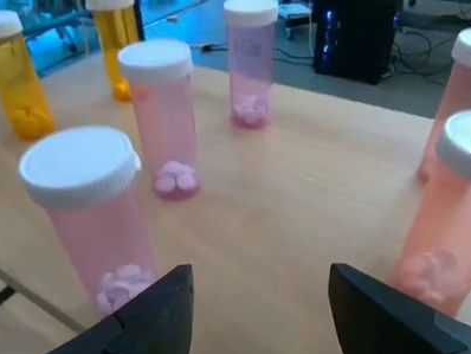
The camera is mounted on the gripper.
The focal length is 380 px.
In this wrist-cam shot, is the bottles at (91, 213) right of the fingers? Return a boolean. False
